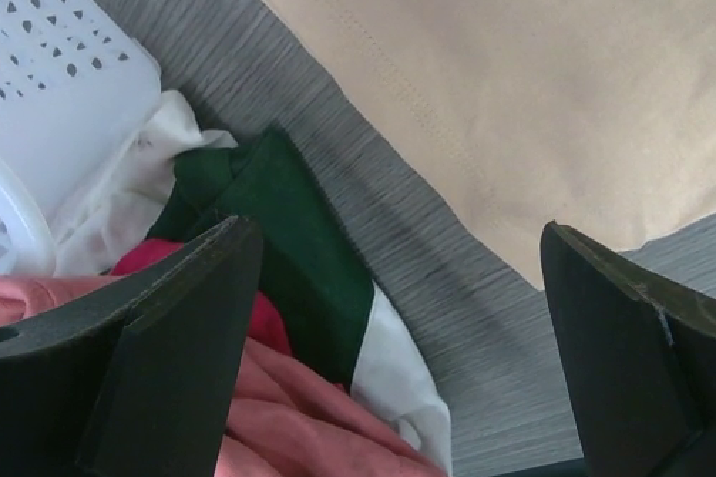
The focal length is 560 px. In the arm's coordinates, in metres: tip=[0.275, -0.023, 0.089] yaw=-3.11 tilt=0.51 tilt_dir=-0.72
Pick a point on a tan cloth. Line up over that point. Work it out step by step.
Tan cloth: pixel (597, 20)
Spot straight below the gripper: (477, 118)
Gap right in the image ≈ 0.036 m
Gap up in the image ≈ 0.041 m
Image right, in the arm's axes = (cos(yaw), sin(yaw)) = (cos(-3.11), sin(-3.11)) = (-1.000, -0.032)
Image up, in the arm's axes = (-sin(yaw), cos(yaw)) = (0.032, -1.000)
Move = gap right · image right + gap up · image up = 0.036 · (-1.000, -0.032) + 0.041 · (0.032, -1.000) = (-0.035, -0.042) m
Target = tip + move = (0.275, -0.023) + (-0.035, -0.042) = (0.240, -0.065) m
Distance to move = √((-0.035)² + (-0.042)²) = 0.055 m
Lined up already (within 0.02 m)? 0.055 ≥ 0.02, so no
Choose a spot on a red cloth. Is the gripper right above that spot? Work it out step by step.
Red cloth: pixel (266, 323)
Spot straight below the gripper: (477, 118)
Gap right in the image ≈ -0.078 m
Gap up in the image ≈ -0.099 m
Image right, in the arm's axes = (cos(yaw), sin(yaw)) = (cos(-3.11), sin(-3.11)) = (-1.000, -0.032)
Image up, in the arm's axes = (-sin(yaw), cos(yaw)) = (0.032, -1.000)
Move = gap right · image right + gap up · image up = -0.078 · (-1.000, -0.032) + (-0.099) · (0.032, -1.000) = (0.075, 0.101) m
Target = tip + move = (0.275, -0.023) + (0.075, 0.101) = (0.350, 0.078) m
Distance to move = √(0.075² + 0.101²) = 0.126 m
Lined up (within 0.02 m)? 0.126 ≥ 0.02, so no
